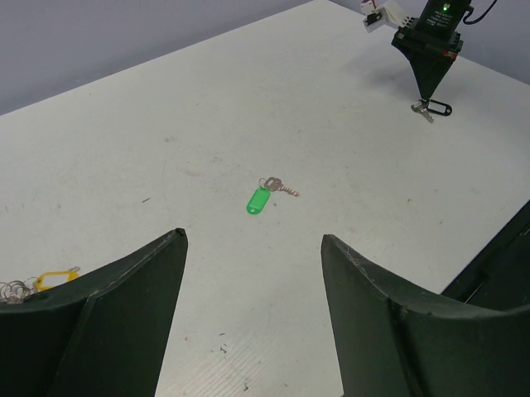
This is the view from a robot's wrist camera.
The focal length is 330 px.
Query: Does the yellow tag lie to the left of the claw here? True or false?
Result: True
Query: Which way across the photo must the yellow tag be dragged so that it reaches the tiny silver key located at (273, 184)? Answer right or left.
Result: Right
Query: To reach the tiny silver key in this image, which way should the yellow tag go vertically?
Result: Up
